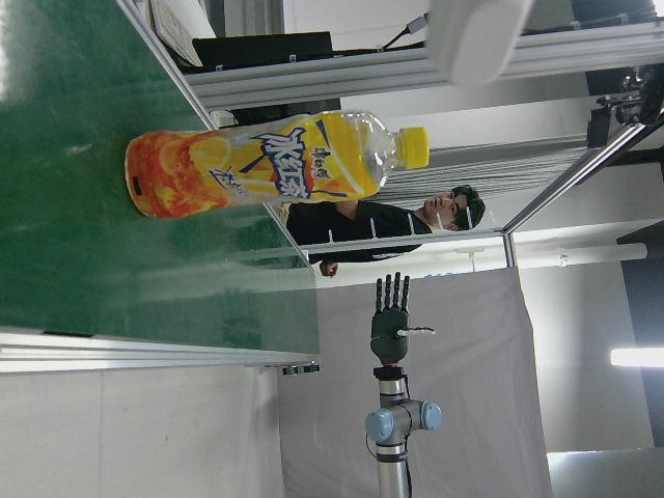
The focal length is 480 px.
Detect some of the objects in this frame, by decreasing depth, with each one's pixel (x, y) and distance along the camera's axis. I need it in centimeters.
- gray curtain: [478, 364], 173.8 cm
- yellow plastic drink bottle: [333, 156], 33.2 cm

